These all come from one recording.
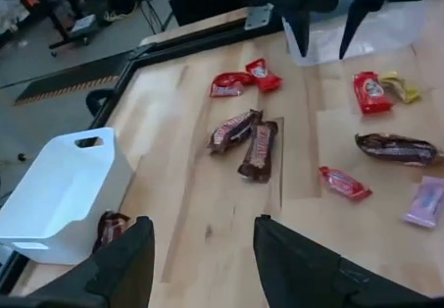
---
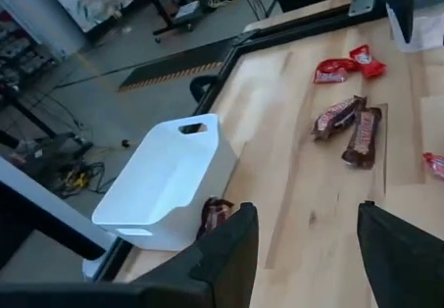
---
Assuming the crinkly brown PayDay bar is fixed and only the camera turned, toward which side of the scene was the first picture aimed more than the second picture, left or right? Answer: right
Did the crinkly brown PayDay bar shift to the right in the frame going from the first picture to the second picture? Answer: yes
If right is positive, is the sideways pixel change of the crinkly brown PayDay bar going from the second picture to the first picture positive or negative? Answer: negative
